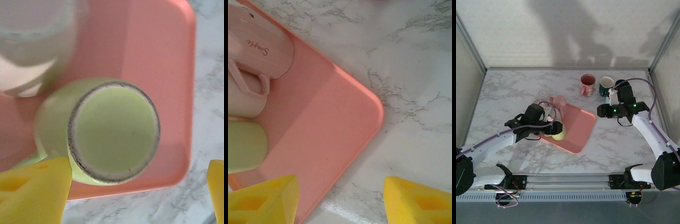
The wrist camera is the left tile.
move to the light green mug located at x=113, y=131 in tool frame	left by 0.6 inches, up by 0.6 inches and forward by 0.5 inches
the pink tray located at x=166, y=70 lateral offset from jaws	right by 1.4 inches
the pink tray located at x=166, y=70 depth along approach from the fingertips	7.2 inches
